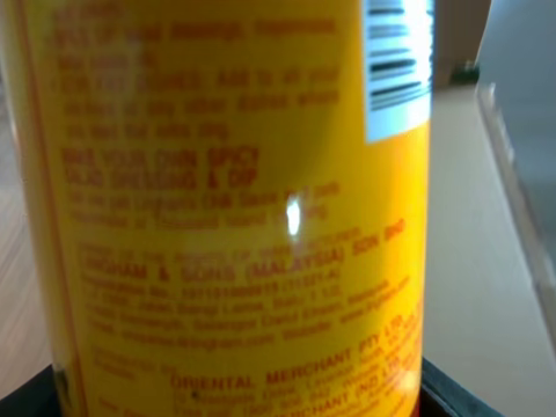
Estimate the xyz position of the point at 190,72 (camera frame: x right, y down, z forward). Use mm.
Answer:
(-10, -15, 41)

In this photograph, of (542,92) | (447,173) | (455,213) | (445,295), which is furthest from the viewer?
(542,92)

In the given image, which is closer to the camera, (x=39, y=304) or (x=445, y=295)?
(x=39, y=304)

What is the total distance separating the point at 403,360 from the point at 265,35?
0.05m

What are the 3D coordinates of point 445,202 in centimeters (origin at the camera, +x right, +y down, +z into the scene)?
(31.3, -1.2, 73.3)

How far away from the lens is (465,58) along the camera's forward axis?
90.3 centimetres

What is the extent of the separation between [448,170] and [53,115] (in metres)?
0.82

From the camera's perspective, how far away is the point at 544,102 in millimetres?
2039

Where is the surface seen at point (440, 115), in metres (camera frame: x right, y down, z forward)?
(0.366, -0.211, 0.880)

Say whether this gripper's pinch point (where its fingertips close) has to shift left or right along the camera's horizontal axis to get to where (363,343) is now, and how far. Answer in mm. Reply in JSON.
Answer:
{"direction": "right", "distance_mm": 20}

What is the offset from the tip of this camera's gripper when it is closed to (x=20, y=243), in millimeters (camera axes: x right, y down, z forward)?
(-371, 18, 425)

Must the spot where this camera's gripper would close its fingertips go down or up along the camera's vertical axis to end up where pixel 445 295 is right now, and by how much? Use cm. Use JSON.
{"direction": "down", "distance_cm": 10.5}

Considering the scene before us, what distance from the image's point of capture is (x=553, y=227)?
2523mm

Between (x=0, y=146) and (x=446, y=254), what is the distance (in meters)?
0.71

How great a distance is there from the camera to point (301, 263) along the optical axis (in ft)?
0.16

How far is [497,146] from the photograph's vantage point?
2.684 ft

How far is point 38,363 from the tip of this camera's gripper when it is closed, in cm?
62.3

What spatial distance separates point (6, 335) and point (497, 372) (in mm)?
693

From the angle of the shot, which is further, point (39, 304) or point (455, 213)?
point (455, 213)

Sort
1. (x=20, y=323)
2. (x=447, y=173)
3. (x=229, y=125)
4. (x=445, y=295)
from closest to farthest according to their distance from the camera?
1. (x=229, y=125)
2. (x=20, y=323)
3. (x=445, y=295)
4. (x=447, y=173)

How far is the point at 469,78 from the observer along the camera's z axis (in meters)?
0.93

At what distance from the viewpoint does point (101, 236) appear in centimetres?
4.7

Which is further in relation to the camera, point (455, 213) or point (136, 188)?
point (455, 213)

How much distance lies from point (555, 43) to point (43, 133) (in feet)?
7.74

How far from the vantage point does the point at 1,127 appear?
0.49 meters

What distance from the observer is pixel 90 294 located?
0.05 meters
